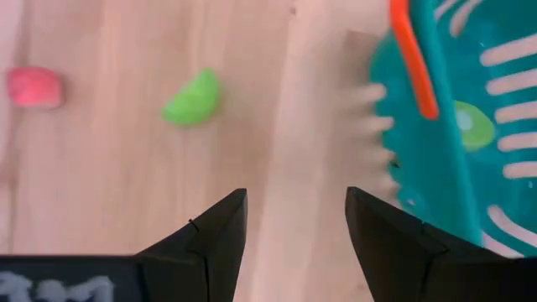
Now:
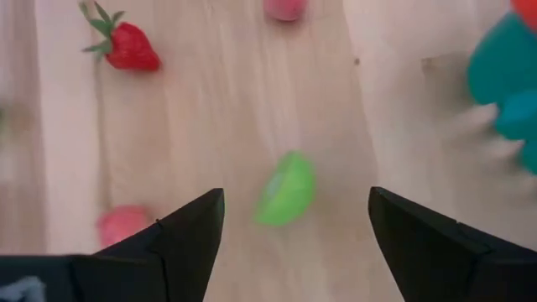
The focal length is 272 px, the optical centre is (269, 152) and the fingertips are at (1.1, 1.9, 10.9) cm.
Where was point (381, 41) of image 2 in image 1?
[320, 1]
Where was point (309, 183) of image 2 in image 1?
[212, 94]
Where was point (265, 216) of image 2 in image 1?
[171, 115]
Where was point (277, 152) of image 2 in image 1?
[199, 66]
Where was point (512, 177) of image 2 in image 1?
[373, 146]
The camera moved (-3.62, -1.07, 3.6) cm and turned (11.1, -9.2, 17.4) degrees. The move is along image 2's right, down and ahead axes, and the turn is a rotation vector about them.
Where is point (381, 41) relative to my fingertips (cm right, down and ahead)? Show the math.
In image 1: (320, 1)
Lens distortion: small
Without the rotation = (320, 1) rotated by (-11.1, 9.2, -17.4) degrees = (322, 46)
Disparity in x = 322 - 381 = -59 px
Pixels from centre = 322 - 269 = 53 px
Depth = (focal length × move right - pixels from centre × move ahead) / disparity = (272 × (-3.62) - 53 × 3.6) / (-59) = (-984.64 - 190.8) / (-59) = -1175.44 / (-59) = 19.9 cm
Right of the camera = (x - centre x) × depth / focal length = (381 - 269) × 19.9 / 272 = 8.2 cm
Down from the camera = (y - centre y) × depth / focal length = (41 - 152) × 19.9 / 272 = -8.1 cm
Offset = (right, down, depth) - fingertips = (8.2, -8.1, 19.9) - (1.1, 1.9, 10.9) = (7.1, -10.0, 9.0) cm
Is that point where the fingertips would close? no
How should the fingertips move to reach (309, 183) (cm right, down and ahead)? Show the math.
In image 1: (212, 94)
Lens distortion: small
Without the rotation = (212, 94) rotated by (-11.1, 9.2, -17.4) degrees = (250, 160)
Disparity in x = 250 - 309 = -59 px
Pixels from centre = 250 - 269 = -19 px
Depth = (focal length × move right - pixels from centre × move ahead) / disparity = (272 × (-3.62) - (-19) × 3.6) / (-59) = (-984.64 - (-68.4)) / (-59) = -916.24 / (-59) = 15.5 cm
Right of the camera = (x - centre x) × depth / focal length = (309 - 269) × 15.5 / 272 = 2.3 cm
Down from the camera = (y - centre y) × depth / focal length = (183 - 152) × 15.5 / 272 = 1.8 cm
Offset = (right, down, depth) - fingertips = (2.3, 1.8, 15.5) - (1.1, 1.9, 10.9) = (1.2, -0.1, 4.6) cm
Is that point where the fingertips would close? no
